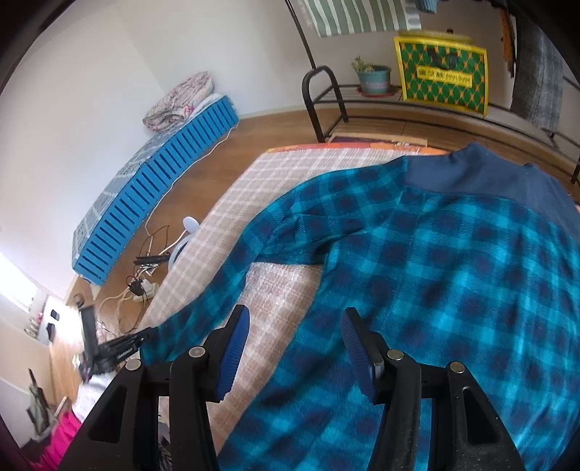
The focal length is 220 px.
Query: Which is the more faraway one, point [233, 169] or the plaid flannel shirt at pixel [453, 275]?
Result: point [233, 169]
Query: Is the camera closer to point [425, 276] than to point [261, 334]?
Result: yes
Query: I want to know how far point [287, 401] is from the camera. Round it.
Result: approx. 18 cm
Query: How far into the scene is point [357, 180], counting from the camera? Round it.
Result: approx. 32 cm
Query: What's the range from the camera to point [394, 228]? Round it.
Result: approx. 25 cm
